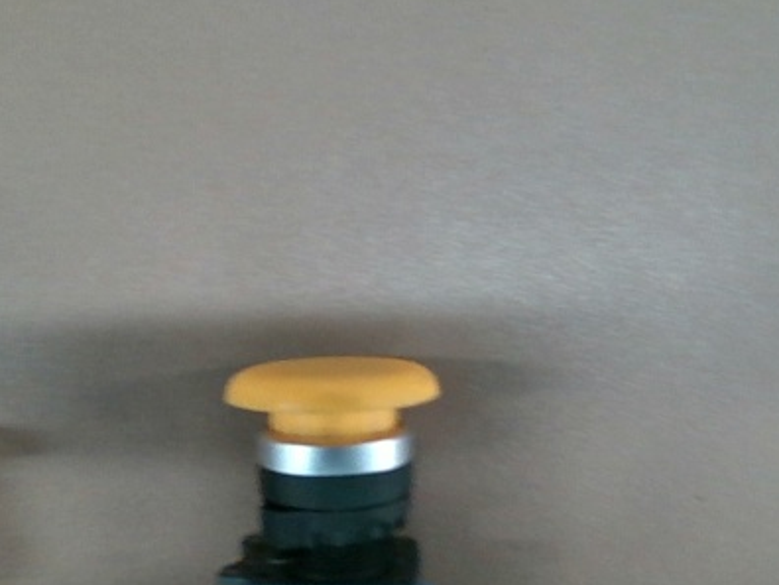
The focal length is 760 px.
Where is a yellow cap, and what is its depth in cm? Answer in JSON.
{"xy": [343, 398], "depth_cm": 13.8}
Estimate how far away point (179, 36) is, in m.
0.157
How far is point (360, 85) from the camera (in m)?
0.158
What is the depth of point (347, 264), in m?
0.161
